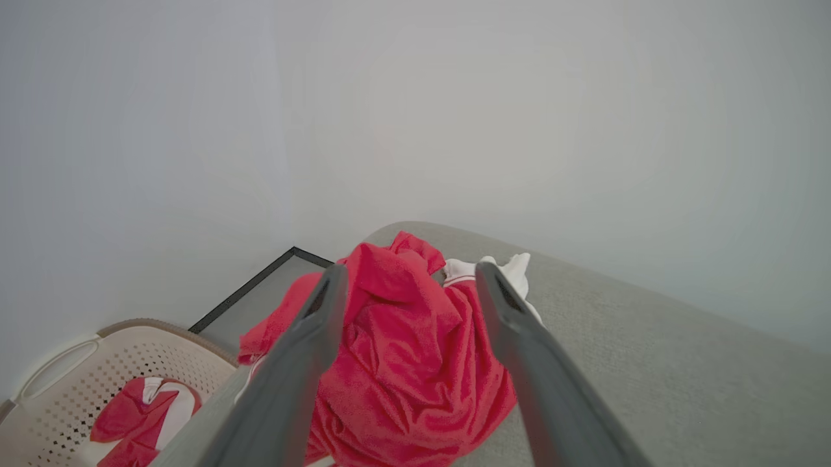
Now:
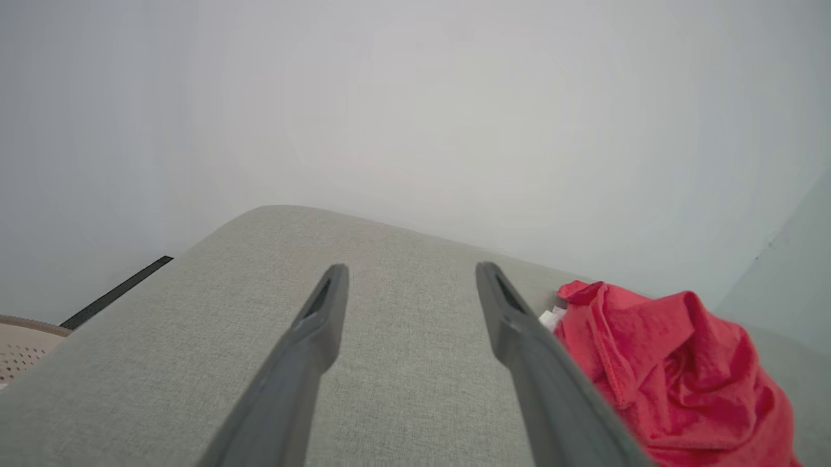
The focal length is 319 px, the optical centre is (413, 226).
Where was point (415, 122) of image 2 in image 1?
[599, 134]
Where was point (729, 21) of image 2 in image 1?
out of view
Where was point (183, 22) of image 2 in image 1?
[329, 19]
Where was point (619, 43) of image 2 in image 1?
out of view
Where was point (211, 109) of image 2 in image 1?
[352, 114]
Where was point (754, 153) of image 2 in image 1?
out of view
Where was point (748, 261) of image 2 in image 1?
out of view
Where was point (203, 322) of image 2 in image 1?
hidden
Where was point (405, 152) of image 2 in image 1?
[577, 171]
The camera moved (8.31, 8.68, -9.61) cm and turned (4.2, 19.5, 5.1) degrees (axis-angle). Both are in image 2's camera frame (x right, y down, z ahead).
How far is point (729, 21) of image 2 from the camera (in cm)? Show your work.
In image 1: out of view, so can't triangulate
Depth by eye ≈ 50.4 cm
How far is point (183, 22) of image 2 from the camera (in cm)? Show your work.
In image 1: (329, 19)
Lens distortion: too large to triangulate
Depth by eye ≈ 55.3 cm
